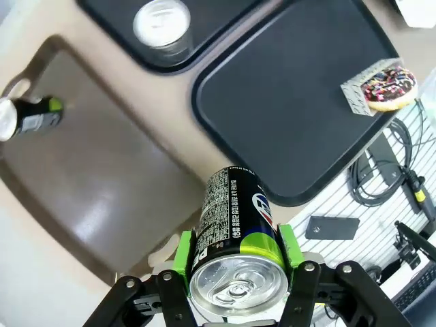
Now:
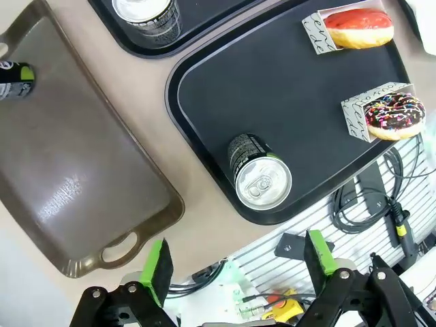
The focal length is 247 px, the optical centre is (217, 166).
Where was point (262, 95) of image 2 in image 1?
[272, 91]
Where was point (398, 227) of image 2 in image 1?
[416, 193]
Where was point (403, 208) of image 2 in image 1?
[418, 175]
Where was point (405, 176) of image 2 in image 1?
[413, 144]
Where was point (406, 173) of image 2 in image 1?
[414, 141]
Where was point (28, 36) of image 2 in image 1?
[48, 71]
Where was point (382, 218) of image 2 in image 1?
[400, 187]
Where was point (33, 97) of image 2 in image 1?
[62, 126]
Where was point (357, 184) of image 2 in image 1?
[370, 159]
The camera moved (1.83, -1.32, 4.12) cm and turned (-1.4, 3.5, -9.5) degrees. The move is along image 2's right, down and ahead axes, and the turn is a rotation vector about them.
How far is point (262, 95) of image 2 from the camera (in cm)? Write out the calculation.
Match in image 1: (272, 91)
Lens distortion: small
Corrected for the turn = (272, 91) rotated by (1.4, -3.5, 9.5) degrees = (269, 94)
Parallax in x = 269 - 262 = 7 px, too small to triangulate
Depth by eye ~ 30.7 cm
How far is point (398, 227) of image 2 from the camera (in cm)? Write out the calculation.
Match in image 1: (416, 193)
Lens distortion: too large to triangulate
Depth by eye ~ 54.4 cm
